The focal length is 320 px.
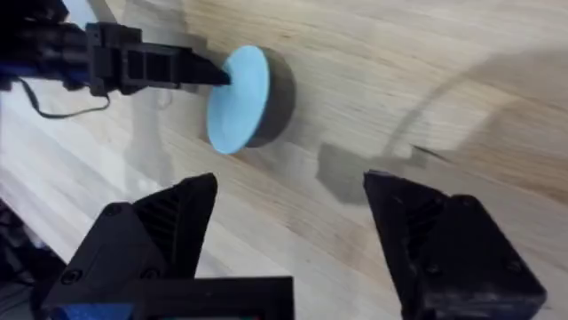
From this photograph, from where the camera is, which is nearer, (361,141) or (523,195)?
(523,195)

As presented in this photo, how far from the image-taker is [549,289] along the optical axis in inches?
9.67

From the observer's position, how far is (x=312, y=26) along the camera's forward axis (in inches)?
12.41

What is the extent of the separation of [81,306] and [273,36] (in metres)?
0.294

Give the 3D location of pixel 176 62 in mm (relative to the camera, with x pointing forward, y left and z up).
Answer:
(305, 105, 87)

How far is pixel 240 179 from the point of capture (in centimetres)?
38.3

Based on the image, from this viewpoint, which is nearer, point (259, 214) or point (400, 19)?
point (400, 19)

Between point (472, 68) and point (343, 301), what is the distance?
249mm

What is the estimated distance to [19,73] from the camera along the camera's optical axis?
0.313 meters

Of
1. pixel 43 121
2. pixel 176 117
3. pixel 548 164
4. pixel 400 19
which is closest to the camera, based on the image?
pixel 548 164

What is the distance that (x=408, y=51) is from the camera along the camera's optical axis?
27.6cm

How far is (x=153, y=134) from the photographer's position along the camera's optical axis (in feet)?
1.478

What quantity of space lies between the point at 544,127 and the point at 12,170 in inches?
34.98

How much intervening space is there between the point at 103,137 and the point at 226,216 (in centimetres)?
26.1

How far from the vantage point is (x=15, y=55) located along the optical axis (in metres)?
0.302

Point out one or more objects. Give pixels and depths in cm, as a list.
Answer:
- blue plate (237, 98): 35.0 cm

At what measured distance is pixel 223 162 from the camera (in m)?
0.392

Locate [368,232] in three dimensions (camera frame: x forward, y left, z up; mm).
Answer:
(312, -78, -74)
